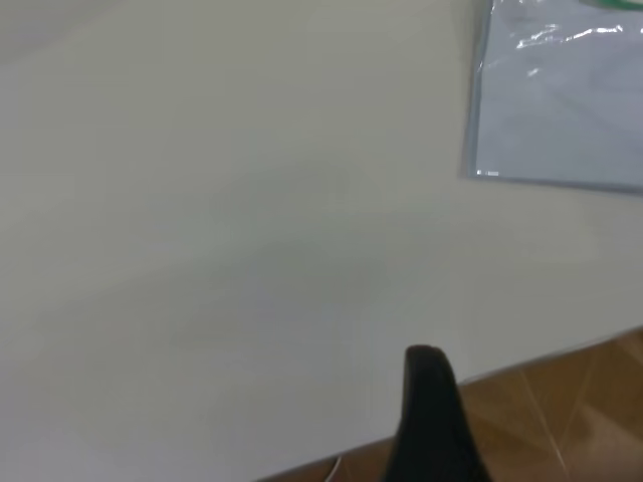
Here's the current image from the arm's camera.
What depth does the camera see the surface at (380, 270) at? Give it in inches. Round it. 21 in
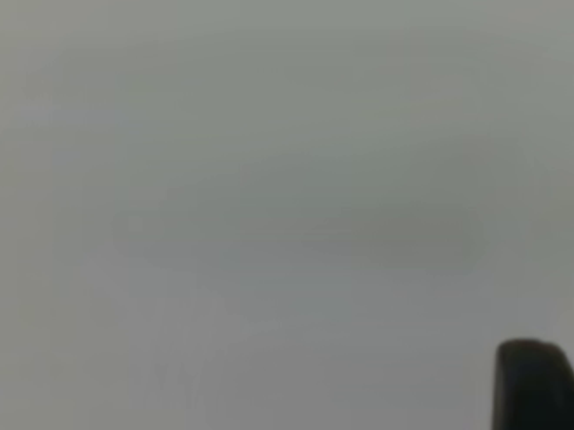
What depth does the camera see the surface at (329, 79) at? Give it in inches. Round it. 21 in
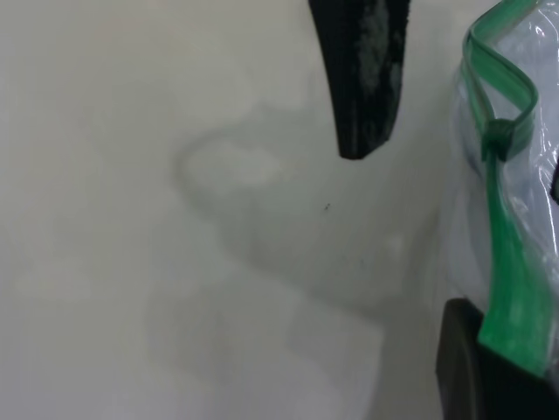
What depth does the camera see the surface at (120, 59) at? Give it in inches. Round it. 12 in
